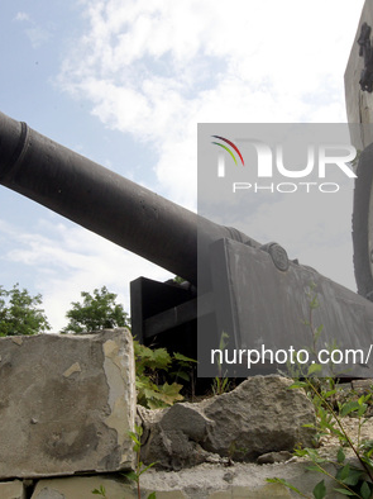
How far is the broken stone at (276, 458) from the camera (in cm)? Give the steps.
Endpoints: (256, 459), (292, 455)
True size ≈ 11.6 cm
Apparent size = √((292 - 256)² + (459 - 455)²) = 36 px
Focal length ≈ 620 px
Distance = focal length × true size / apparent size = 620 × 11.6 / 36 = 199.8 cm
